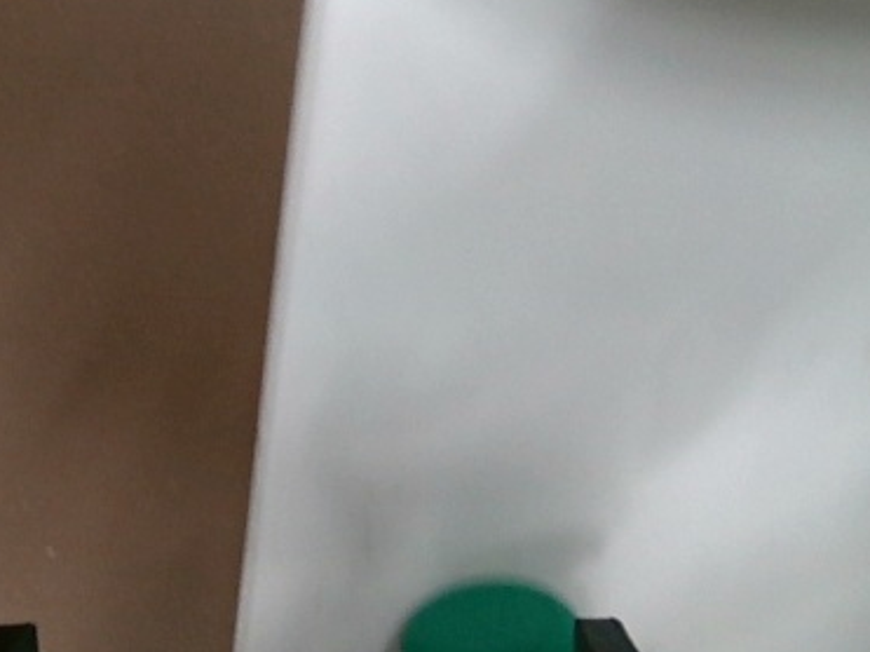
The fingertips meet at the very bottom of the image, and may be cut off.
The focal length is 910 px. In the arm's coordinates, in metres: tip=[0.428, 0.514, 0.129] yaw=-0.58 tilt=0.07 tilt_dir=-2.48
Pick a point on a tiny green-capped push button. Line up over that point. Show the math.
Tiny green-capped push button: pixel (488, 643)
Where the gripper would land: (326, 500)
Gap right in the image: about 0.039 m
Gap up in the image: about -0.029 m
Image right, in the arm's axes = (cos(yaw), sin(yaw)) = (cos(-0.58), sin(-0.58)) = (0.836, -0.548)
Image up, in the arm's axes = (-sin(yaw), cos(yaw)) = (0.548, 0.836)
Move = gap right * image right + gap up * image up = 0.039 * (0.836, -0.548) + (-0.029) * (0.548, 0.836) = (0.017, -0.046) m
New position = tip + move = (0.428, 0.514) + (0.017, -0.046) = (0.445, 0.468) m
Distance to move = sqrt(0.017^2 + (-0.046)^2) = 0.049 m
Lined up to begin with (within 0.02 m)? 0.049 >= 0.02, so no
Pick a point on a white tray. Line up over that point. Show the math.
White tray: pixel (692, 308)
Where the gripper would land: (326, 500)
Gap right in the image: about 0.091 m
Gap up in the image: about 0.046 m
Image right, in the arm's axes = (cos(yaw), sin(yaw)) = (cos(-0.58), sin(-0.58)) = (0.836, -0.548)
Image up, in the arm's axes = (-sin(yaw), cos(yaw)) = (0.548, 0.836)
Move = gap right * image right + gap up * image up = 0.091 * (0.836, -0.548) + 0.046 * (0.548, 0.836) = (0.101, -0.011) m
New position = tip + move = (0.428, 0.514) + (0.101, -0.011) = (0.529, 0.503) m
Distance to move = sqrt(0.101^2 + (-0.011)^2) = 0.102 m
Lined up to begin with (within 0.02 m)? 0.102 >= 0.02, so no
